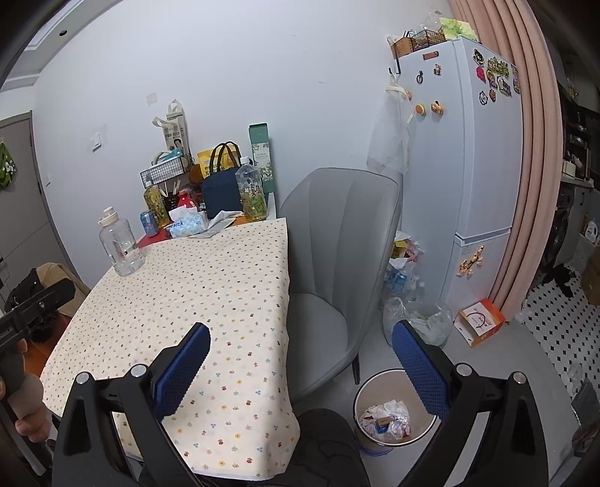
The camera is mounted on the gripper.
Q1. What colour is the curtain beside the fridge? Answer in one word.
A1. Pink

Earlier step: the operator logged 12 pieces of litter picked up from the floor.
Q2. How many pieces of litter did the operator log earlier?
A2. 12 pieces

Q3. Depth to the white fridge at [469, 169], please. Roughly is fine.
A3. 66 centimeters.

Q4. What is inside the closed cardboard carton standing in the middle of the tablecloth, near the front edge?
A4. There is no carton there; the front part of the tablecloth is clear.

Q5. how far is it the spot at [345, 381] to the white fridge at [469, 169]
Roughly is fine.
A5. 106 centimeters.

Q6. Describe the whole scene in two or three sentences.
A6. A table with a patterned cloth stands against a pale wall, with bottles, bags and other household items gathered at its far end. Beside it are a chair, a fridge with magnets, an open waste bin and some bags on the floor. Dark gripper parts with blue pads reach in from the bottom of the view.

